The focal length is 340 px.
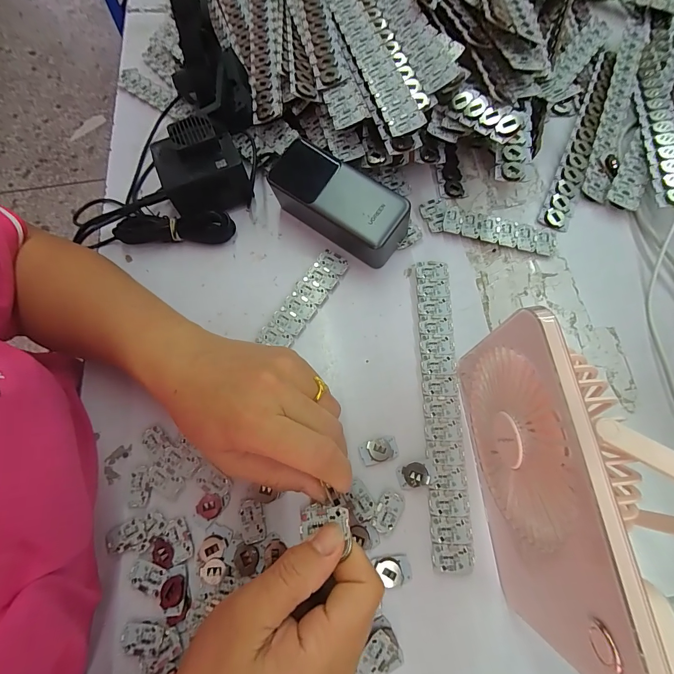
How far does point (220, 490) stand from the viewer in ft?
0.894

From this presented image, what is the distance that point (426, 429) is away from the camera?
0.927ft

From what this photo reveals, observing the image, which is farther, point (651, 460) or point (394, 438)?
point (394, 438)

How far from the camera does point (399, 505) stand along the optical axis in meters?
0.265

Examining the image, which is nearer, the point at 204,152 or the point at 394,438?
the point at 394,438

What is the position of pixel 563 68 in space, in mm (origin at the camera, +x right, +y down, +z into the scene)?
(254, -301, 387)

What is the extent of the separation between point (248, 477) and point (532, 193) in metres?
0.376

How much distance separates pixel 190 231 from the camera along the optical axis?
340mm

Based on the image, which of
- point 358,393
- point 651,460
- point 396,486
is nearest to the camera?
point 651,460

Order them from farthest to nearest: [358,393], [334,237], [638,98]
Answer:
[638,98] → [334,237] → [358,393]

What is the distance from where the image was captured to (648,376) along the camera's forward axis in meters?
0.293

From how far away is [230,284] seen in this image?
13.21 inches

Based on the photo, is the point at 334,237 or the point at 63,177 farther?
the point at 63,177

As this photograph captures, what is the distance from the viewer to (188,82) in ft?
1.195

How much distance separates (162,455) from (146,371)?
10.2 centimetres

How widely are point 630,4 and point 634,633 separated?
2.105ft

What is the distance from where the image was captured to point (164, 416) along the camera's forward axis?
29.5cm

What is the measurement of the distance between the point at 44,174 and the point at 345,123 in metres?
1.704

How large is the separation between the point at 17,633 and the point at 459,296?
0.356m

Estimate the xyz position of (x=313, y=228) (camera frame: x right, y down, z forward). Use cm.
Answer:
(-2.4, -11.0, 34.9)

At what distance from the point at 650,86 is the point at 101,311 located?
58.1 centimetres

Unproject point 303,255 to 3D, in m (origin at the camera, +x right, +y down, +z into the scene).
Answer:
(-0.033, -0.080, 0.339)

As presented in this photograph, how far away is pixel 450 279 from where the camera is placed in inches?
12.70
